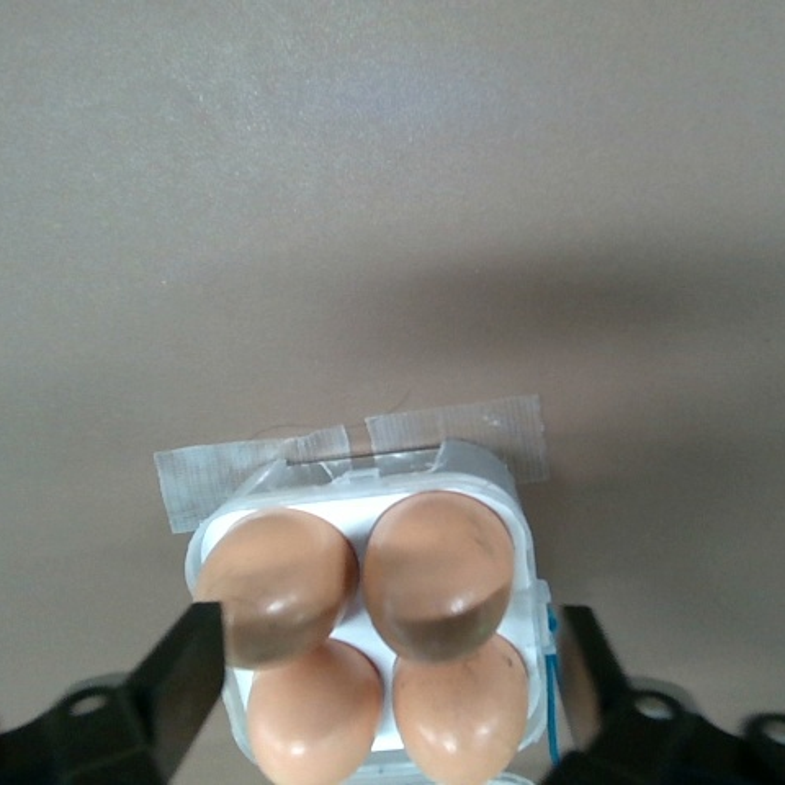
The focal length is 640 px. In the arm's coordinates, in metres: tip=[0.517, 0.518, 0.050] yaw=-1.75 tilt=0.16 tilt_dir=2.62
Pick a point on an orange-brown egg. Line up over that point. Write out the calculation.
Orange-brown egg: pixel (432, 573)
Spot straight below the gripper: (397, 625)
Error right in the picture ≈ 0.010 m
Error up in the picture ≈ 0.019 m
Picture right, in the arm's axes = (cos(yaw), sin(yaw)) = (cos(-1.75), sin(-1.75)) = (-0.178, -0.984)
Picture up, in the arm's axes = (-sin(yaw), cos(yaw)) = (0.984, -0.178)
Move = error right × picture right + error up × picture up = 0.010 × (-0.178, -0.984) + 0.019 × (0.984, -0.178) = (0.017, -0.013) m
Goal = tip + move = (0.517, 0.518) + (0.017, -0.013) = (0.534, 0.505) m
Length of the move = √(0.017² + (-0.013)²) = 0.021 m
Lined up before moving (within 0.02 m)? 0.021 ≥ 0.02, so no
